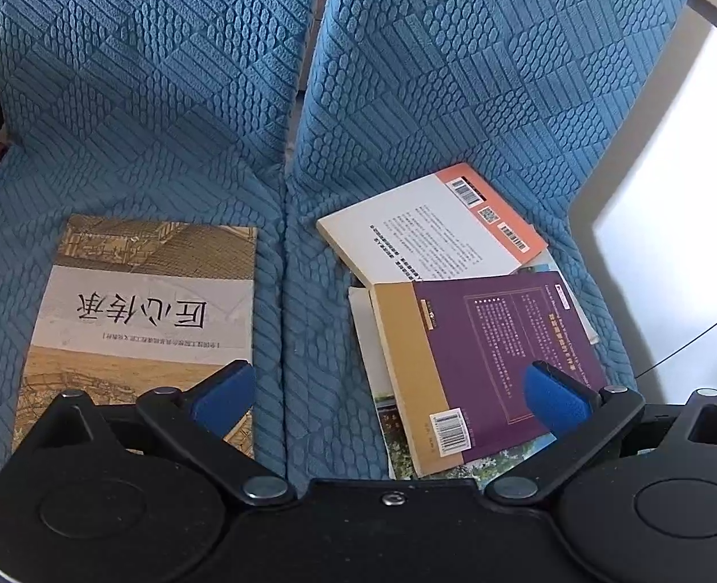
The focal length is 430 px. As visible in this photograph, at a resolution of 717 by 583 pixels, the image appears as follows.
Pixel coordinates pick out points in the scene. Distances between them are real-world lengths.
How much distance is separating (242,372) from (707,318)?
544 mm

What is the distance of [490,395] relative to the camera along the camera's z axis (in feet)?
1.099

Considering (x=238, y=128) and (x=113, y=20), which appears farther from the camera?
(x=238, y=128)

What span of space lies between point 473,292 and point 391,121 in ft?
0.622

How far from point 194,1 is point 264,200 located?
21.3 cm

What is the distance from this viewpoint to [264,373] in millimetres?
328

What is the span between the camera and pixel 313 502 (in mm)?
62

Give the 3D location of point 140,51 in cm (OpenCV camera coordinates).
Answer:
(-22.6, -23.2, 33.7)

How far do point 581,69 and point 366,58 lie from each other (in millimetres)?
234

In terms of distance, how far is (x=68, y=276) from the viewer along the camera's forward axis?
31.4cm

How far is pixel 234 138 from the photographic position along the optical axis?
43.4cm

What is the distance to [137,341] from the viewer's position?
307 millimetres

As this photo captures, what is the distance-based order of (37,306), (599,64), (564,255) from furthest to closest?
(564,255), (599,64), (37,306)

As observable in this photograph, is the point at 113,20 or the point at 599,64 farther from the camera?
the point at 599,64

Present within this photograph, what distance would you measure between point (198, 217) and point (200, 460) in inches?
14.03

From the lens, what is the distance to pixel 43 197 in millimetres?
351

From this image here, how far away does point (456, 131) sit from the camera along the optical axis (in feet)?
1.436

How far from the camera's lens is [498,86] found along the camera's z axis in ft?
1.267

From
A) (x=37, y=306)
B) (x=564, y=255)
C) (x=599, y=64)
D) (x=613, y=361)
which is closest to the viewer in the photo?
(x=37, y=306)

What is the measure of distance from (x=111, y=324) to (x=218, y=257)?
0.379 feet

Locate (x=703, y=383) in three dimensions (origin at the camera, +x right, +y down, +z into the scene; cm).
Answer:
(42.8, 12.9, 40.0)

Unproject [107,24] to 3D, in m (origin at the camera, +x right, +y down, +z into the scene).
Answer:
(-0.255, -0.250, 0.301)

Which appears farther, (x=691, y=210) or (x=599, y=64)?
(x=691, y=210)
